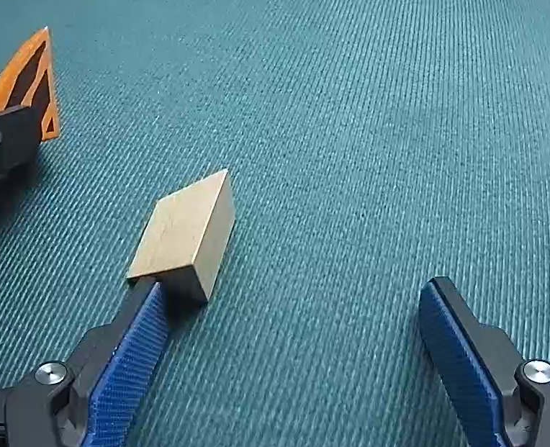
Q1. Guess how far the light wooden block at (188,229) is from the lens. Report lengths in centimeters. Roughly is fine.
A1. 12

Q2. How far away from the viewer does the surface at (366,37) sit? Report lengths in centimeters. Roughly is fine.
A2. 19

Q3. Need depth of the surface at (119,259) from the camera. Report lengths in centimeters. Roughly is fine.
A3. 14

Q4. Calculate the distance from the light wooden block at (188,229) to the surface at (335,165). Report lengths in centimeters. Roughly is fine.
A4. 6

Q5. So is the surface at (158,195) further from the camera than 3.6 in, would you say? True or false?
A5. True

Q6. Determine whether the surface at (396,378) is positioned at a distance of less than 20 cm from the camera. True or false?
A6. True

